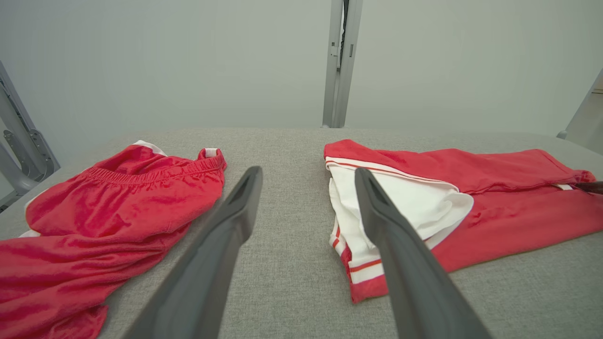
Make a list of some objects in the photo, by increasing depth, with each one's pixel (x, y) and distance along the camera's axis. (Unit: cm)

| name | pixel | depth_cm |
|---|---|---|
| red and white garment | [102, 227] | 20.4 |
| red and white garment | [468, 209] | 21.6 |

